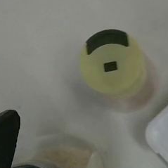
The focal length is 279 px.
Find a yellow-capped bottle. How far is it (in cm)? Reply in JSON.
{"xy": [113, 68], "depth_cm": 19.2}
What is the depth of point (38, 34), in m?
0.33
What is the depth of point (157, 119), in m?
0.25
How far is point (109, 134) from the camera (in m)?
0.29
